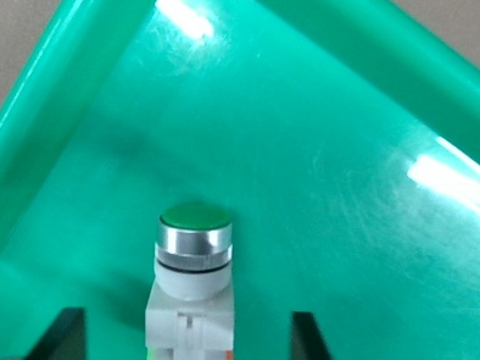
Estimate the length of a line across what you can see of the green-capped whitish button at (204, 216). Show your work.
Physical size ≈ 2.6 cm
Edges: (161, 216), (230, 216)
Apparent size = 230 - 161 = 69 px
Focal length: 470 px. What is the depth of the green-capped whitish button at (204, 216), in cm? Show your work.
Depth = focal length × physical size / apparent size = 470 × 2.6 / 69 = 17.7 cm
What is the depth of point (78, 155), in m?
0.18
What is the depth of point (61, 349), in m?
0.13
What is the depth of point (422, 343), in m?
0.20
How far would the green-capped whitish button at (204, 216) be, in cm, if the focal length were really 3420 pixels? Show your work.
Depth = focal length × physical size / apparent size = 3420 × 2.6 / 69 = 128.9 cm
